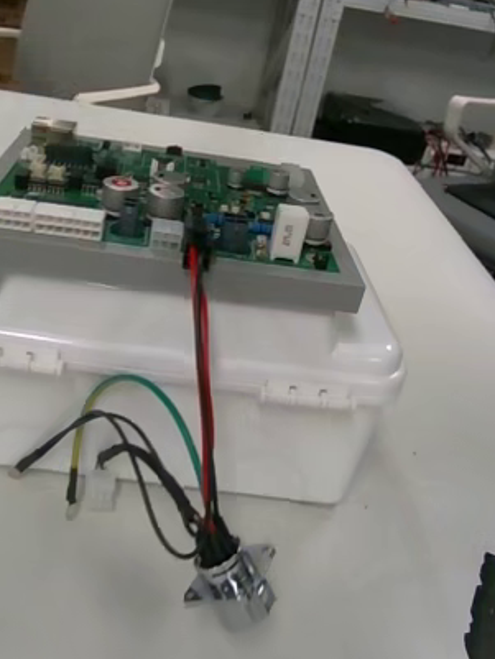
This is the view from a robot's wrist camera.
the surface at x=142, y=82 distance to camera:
129.0cm
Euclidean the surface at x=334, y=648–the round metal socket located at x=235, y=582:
6.1cm
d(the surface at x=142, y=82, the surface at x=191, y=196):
104.6cm
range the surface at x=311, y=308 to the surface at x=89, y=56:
125.0cm
